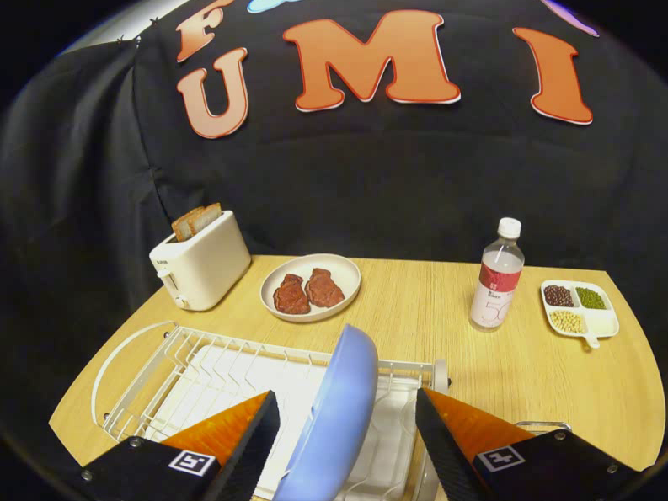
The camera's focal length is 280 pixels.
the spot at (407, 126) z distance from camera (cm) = 47.9
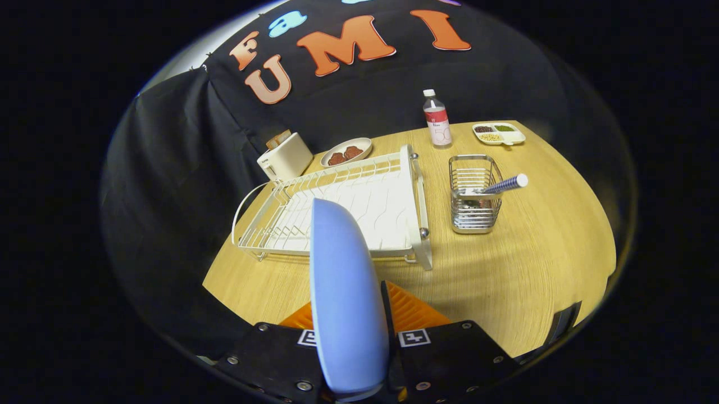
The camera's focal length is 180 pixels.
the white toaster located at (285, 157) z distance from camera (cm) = 56.6
